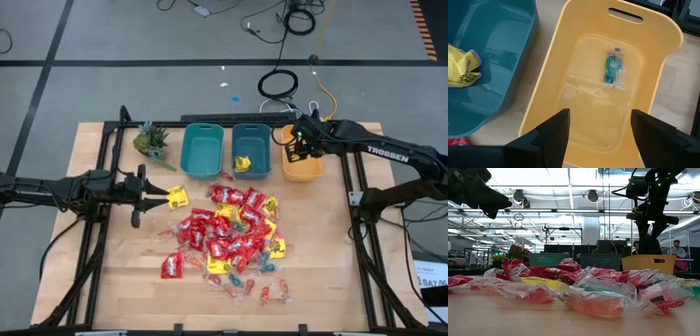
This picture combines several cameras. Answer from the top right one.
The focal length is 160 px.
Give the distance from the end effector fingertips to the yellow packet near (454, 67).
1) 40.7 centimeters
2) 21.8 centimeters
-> 2) 21.8 centimeters
